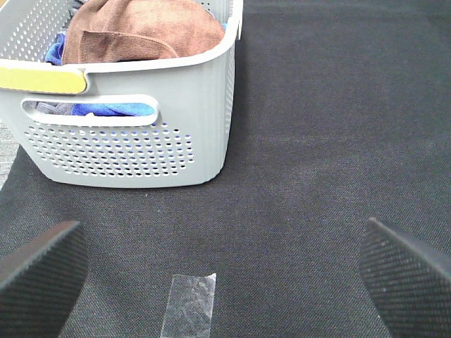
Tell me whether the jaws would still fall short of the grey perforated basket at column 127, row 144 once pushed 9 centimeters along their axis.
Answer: Yes.
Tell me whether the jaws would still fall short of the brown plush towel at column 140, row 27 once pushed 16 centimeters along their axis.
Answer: Yes.
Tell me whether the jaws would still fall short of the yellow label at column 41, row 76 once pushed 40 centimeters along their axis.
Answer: No.
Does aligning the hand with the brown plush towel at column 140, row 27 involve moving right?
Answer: No.
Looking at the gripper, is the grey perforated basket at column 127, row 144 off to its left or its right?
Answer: Left.
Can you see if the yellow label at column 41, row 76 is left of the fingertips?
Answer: Yes.
